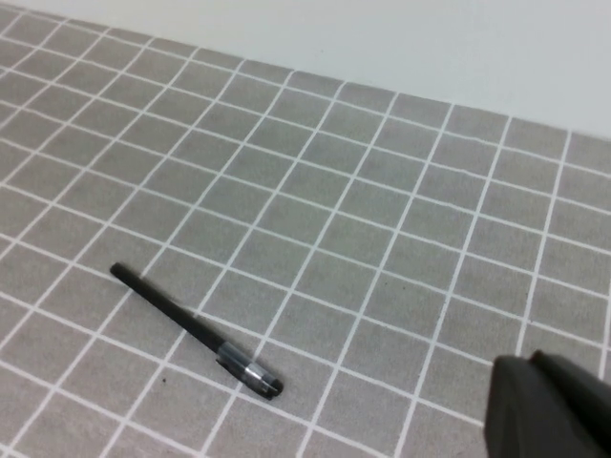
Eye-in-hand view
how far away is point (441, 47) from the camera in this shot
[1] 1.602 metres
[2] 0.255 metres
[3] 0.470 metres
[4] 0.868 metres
3

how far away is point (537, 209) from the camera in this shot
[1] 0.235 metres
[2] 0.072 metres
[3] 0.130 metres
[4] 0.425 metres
4

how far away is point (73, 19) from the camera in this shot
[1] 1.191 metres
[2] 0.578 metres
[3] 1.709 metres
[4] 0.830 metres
2

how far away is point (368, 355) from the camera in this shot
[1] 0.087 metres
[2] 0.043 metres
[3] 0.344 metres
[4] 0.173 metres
3

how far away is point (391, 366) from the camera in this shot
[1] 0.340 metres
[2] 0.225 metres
1

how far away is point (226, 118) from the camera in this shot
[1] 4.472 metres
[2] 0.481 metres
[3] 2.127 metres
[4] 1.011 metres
2

